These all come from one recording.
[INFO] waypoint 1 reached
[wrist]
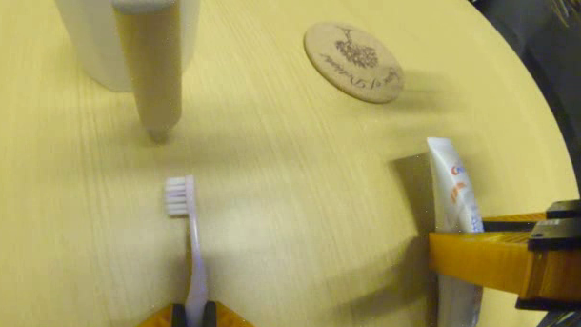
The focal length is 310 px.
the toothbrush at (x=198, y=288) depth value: 134 mm.
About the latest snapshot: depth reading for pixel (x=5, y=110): 131 mm.
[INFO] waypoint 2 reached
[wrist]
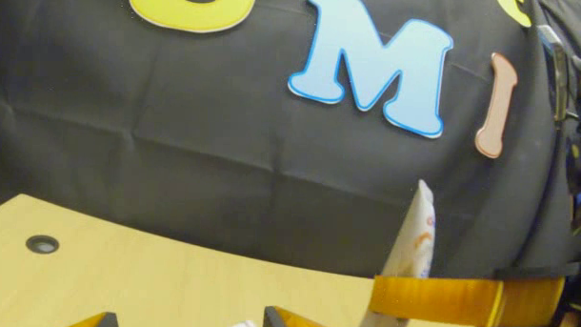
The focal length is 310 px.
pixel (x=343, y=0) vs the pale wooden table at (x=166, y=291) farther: Pixel (x=343, y=0).
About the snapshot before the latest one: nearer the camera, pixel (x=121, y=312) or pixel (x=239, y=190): Pixel (x=121, y=312).
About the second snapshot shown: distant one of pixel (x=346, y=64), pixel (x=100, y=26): Pixel (x=346, y=64).
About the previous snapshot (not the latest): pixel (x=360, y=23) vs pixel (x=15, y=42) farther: Pixel (x=360, y=23).
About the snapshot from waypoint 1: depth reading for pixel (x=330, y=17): 266 mm.
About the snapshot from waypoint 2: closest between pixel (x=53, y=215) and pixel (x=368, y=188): Pixel (x=53, y=215).
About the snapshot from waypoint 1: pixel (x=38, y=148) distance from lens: 132 mm.
